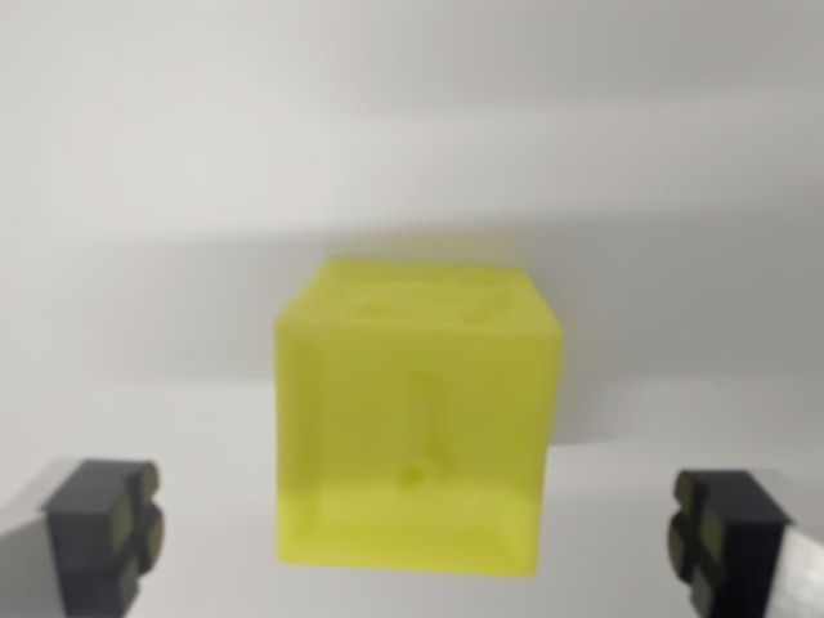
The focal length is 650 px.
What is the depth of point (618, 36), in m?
0.15
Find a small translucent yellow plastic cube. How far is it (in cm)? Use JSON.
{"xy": [416, 376], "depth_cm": 12.4}
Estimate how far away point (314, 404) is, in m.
0.13
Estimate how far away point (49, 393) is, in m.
0.18
